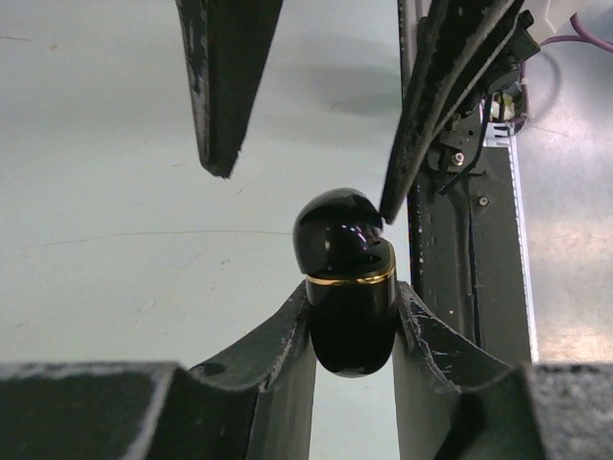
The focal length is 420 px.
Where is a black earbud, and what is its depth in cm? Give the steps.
Location: (343, 250)
Edges: (333, 191), (366, 374)
Apparent size = √((366 − 333)² + (374 − 191)²) = 186 px
Actual size ≈ 4.7 cm
Depth = focal length × actual size ÷ apparent size = 420 × 4.7 ÷ 186 = 10.6 cm
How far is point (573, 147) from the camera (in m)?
0.52
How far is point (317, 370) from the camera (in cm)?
39.5
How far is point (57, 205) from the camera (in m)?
0.37
